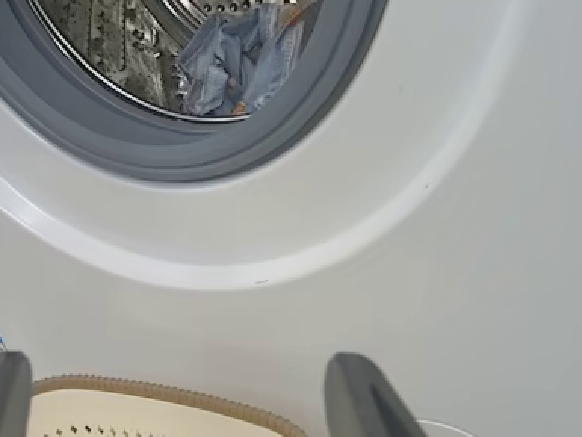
Q: Need depth of pixel [95, 371] from the camera. Reply in plain English.
A: The camera is separated from pixel [95, 371] by 62.4 cm.
Q: Which one is more distant from the lens: pixel [291, 384] or pixel [309, 165]? Reply in plain English.
A: Of pixel [291, 384] and pixel [309, 165], the one farther from the camera is pixel [291, 384].
Q: Need to know the nearer one: pixel [277, 404] or pixel [321, 130]. Reply in plain English.
A: Between pixel [277, 404] and pixel [321, 130], the one that comes first in depth is pixel [321, 130].
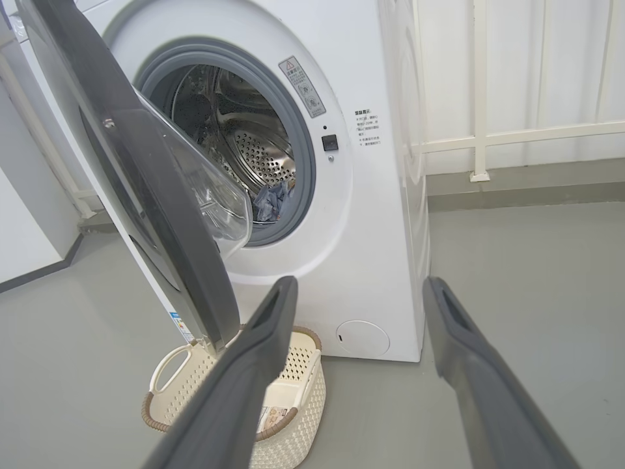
Q: Need depth of pixel [444, 195] from the camera. Reply in plain English.
A: The camera is separated from pixel [444, 195] by 114.6 cm.
Q: Which one is more distant from the lens: pixel [110, 329] or pixel [451, 210]? Reply in plain English.
A: Of pixel [110, 329] and pixel [451, 210], the one farther from the camera is pixel [451, 210].
Q: Need to know the nearer one: pixel [569, 288] or pixel [111, 119]. Reply in plain English.
A: Between pixel [569, 288] and pixel [111, 119], the one that comes first in depth is pixel [111, 119].
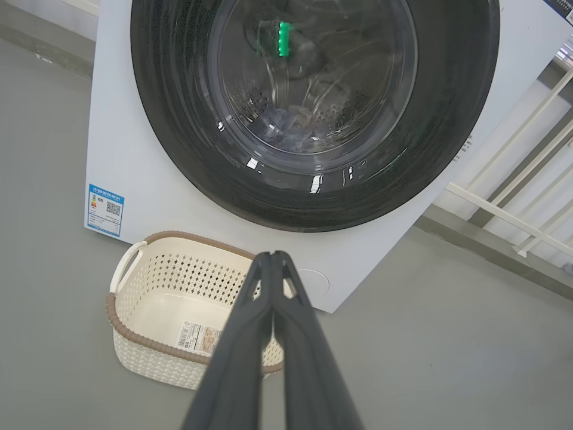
Q: Need depth of pixel [122, 414] from the camera. Reply in plain English.
A: The camera is separated from pixel [122, 414] by 39.2 cm.
Q: Which one is more distant from the lens: pixel [483, 52] or pixel [288, 132]? Reply in plain English.
A: Of pixel [483, 52] and pixel [288, 132], the one farther from the camera is pixel [288, 132].
Q: Need to know the nearer one: pixel [130, 47] or pixel [406, 276]. Reply in plain English.
A: Between pixel [130, 47] and pixel [406, 276], the one that comes first in depth is pixel [130, 47].
